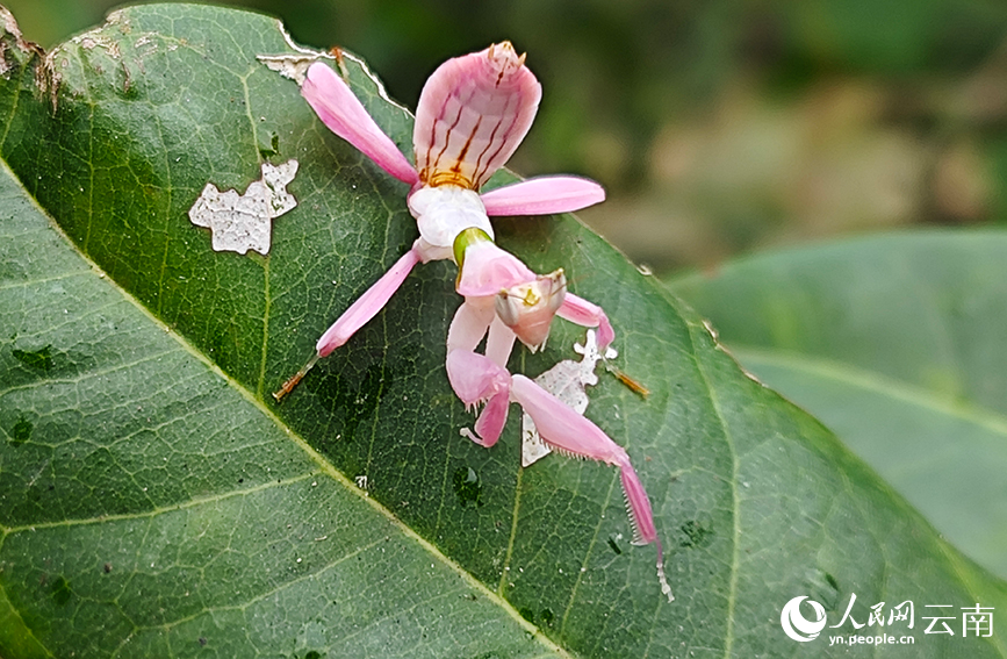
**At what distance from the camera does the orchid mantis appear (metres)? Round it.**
0.11

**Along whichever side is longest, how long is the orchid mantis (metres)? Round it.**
0.05

